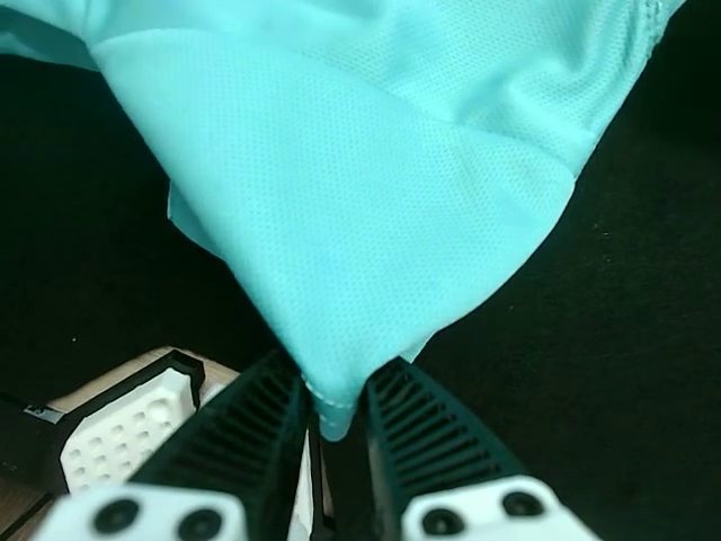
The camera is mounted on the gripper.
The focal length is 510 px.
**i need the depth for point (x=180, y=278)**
8.2 inches

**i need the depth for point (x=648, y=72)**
7.5 inches

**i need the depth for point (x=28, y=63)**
7.2 inches

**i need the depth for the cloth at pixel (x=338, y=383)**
4.5 inches

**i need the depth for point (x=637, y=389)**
9.1 inches

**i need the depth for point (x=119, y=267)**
8.1 inches

